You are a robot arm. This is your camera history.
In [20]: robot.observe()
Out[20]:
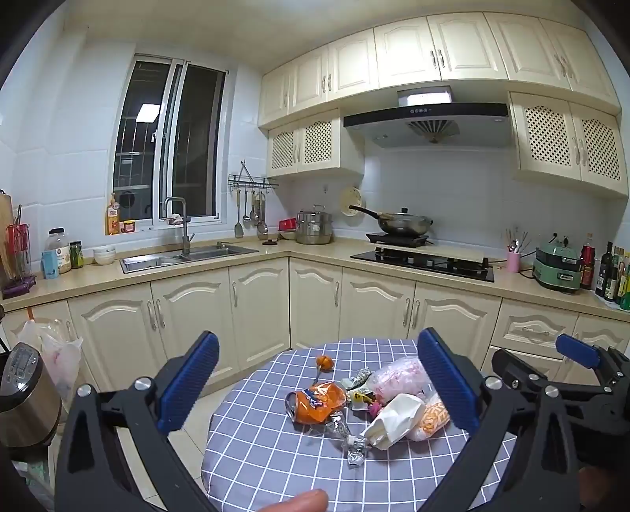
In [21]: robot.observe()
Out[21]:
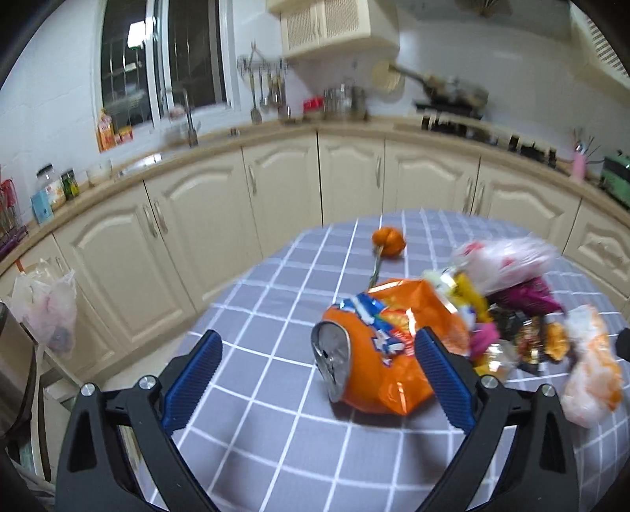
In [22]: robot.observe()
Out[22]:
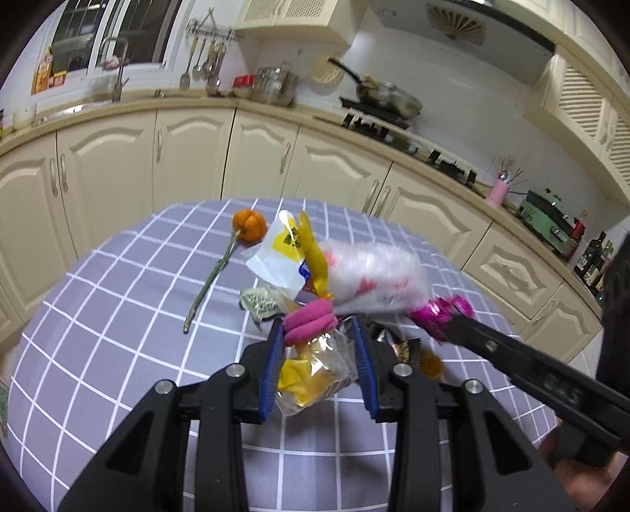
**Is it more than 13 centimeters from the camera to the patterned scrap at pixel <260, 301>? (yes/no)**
yes

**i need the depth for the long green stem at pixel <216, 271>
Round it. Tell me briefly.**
20 centimeters.

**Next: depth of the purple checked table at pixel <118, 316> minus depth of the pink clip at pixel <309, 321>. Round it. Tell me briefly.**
Roughly 3 centimeters farther from the camera.

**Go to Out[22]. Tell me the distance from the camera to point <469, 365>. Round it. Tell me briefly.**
19 centimeters or so.

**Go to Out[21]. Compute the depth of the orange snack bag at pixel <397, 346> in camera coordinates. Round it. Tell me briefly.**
Approximately 14 centimeters.

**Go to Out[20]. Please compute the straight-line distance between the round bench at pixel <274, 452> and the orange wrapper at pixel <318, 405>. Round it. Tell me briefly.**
~11 centimeters

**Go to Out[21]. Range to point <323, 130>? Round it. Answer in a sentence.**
It's roughly 110 centimeters from the lens.

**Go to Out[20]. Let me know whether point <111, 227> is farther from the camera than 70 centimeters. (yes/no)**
yes

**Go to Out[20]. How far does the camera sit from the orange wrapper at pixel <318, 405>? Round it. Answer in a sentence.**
That's 35 centimeters.

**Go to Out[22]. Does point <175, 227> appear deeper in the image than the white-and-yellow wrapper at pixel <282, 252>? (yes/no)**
yes

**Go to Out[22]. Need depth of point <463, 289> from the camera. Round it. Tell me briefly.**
About 30 centimeters.

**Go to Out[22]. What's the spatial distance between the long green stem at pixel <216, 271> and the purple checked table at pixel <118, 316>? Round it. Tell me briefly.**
Roughly 9 centimeters.

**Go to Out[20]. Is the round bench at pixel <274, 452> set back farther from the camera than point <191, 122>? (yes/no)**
no

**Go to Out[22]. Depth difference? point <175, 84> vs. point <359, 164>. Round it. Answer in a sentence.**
I'd say 18 centimeters.

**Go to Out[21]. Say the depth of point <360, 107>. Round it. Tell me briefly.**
Depth: 129 centimeters.

